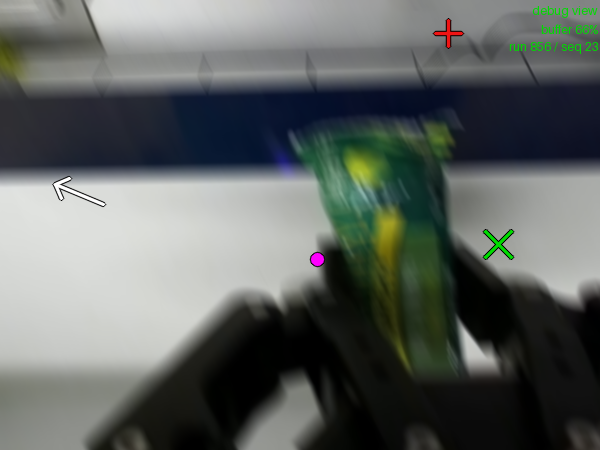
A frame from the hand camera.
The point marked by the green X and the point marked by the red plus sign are 70.3cm apart.
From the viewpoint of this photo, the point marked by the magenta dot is 26.9cm away.
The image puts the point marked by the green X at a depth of 25.3cm.
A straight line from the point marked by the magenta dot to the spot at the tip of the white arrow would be 14.3cm long.
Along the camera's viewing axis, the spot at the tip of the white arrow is 22.7cm out.
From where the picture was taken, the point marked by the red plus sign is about 83.2cm away.
